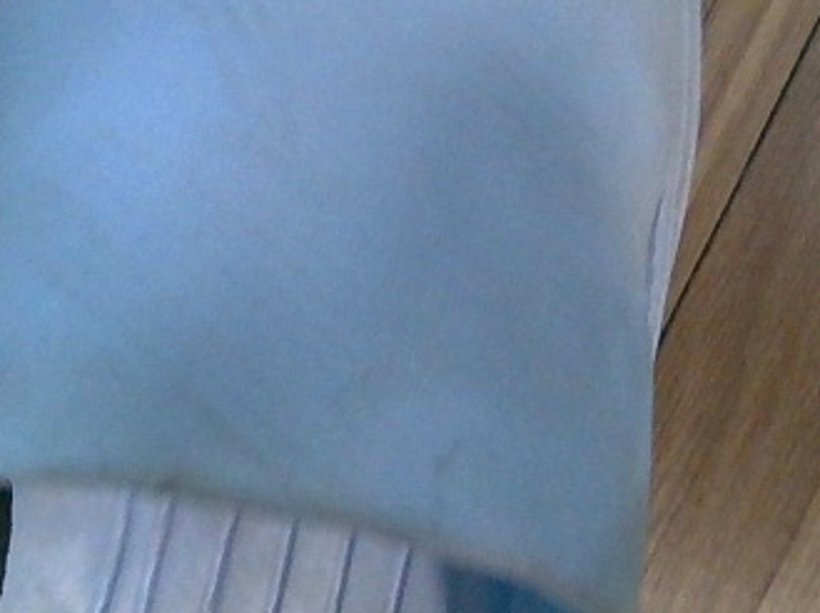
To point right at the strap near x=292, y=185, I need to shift 0.01 m to the left and 0.03 m up.
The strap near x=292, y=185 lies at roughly 0.09 m from the camera.
